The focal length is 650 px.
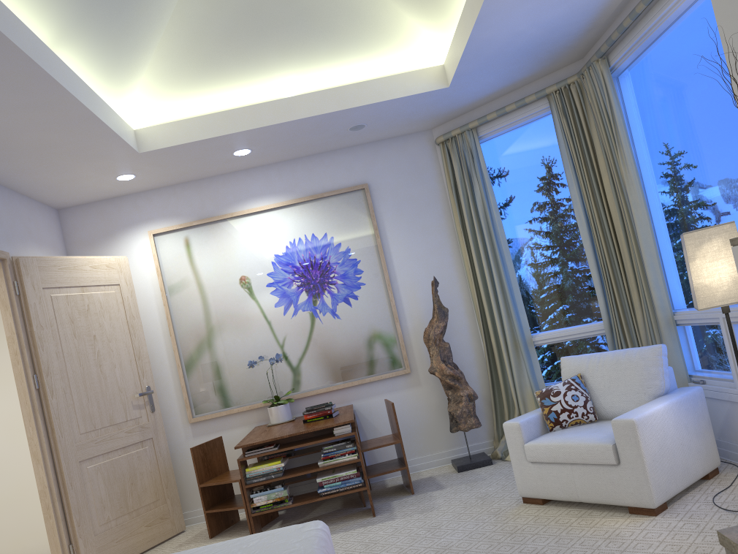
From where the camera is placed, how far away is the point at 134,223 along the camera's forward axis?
487 cm

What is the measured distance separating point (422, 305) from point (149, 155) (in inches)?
85.8

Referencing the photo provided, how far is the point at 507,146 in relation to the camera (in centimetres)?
469

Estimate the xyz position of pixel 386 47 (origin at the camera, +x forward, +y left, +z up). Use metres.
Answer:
(4.15, -0.11, 1.44)

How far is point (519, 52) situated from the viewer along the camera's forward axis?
387 centimetres

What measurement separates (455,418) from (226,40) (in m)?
2.85

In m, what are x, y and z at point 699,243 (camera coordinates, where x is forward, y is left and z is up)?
(2.59, -1.32, 0.13)

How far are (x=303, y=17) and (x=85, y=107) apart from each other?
1.37 meters

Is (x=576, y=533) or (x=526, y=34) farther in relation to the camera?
(x=526, y=34)

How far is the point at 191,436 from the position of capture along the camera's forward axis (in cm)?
474

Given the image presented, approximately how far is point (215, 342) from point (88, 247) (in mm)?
1186

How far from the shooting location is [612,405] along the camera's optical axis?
340 cm

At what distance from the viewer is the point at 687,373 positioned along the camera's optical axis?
3700 mm

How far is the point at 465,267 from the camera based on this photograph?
192 inches

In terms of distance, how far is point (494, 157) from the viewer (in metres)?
4.77

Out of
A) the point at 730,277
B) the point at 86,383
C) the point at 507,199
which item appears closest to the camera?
the point at 730,277

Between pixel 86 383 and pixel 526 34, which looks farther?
pixel 86 383

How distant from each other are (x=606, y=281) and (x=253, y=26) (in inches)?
105

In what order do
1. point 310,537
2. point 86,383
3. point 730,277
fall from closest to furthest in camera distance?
point 310,537 → point 730,277 → point 86,383

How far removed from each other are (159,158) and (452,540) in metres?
2.95

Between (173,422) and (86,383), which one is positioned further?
(173,422)

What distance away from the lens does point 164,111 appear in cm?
417

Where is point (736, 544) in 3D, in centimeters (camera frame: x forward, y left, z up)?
(204, -118, -86)
